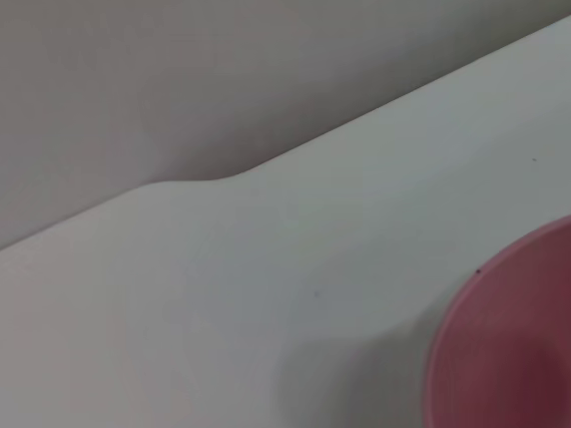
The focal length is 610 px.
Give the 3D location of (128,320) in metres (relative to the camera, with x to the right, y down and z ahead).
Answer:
(-0.075, 0.051, 0.296)

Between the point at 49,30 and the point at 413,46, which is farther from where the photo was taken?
the point at 413,46

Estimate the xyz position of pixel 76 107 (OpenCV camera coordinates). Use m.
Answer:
(-0.100, -0.051, 0.294)

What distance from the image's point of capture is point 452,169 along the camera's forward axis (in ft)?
1.007

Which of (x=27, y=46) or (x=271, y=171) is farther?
(x=271, y=171)

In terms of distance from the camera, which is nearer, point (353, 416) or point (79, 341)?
point (353, 416)

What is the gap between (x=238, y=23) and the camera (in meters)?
0.299

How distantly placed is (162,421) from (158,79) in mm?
160

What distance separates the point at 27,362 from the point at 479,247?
0.712ft

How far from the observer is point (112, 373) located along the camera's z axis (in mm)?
278

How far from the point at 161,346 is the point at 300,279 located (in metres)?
0.070

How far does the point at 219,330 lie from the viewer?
28.1 centimetres

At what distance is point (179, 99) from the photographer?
0.318m

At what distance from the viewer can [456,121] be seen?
1.066 ft

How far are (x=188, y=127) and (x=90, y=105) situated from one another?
0.056 meters

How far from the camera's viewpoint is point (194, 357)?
27.5 cm

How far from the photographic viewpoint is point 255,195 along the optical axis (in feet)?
1.054
